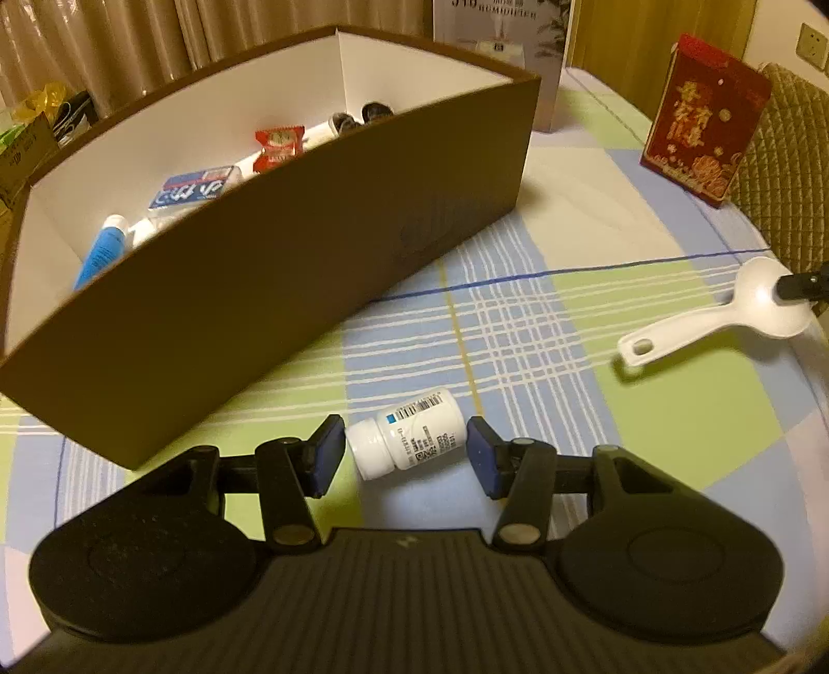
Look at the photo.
[request] For the blue tube to come late in a sideways sweep across the picture, which side should the sweep start on, left or right?
[reply] Right.
[request] Mirror the photo across its vertical centre line. From the blue tube, which way is the white bottle located at x=404, y=436 now, left or right?
[reply] Left.
[request] If a point cloud filter discards everything nearer than a cutoff distance, which of the blue tube or the white bottle located at x=404, y=436 could survive while the other is cut?
[reply] The blue tube.
